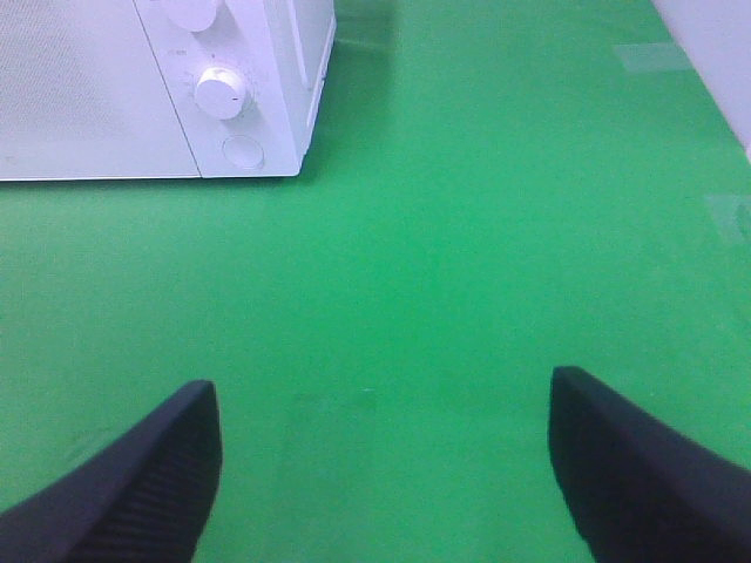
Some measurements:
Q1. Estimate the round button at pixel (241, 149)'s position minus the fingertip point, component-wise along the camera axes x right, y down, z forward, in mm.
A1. (-117, -126, 387)

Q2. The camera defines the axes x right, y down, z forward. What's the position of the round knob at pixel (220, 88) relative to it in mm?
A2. (-119, -130, 447)

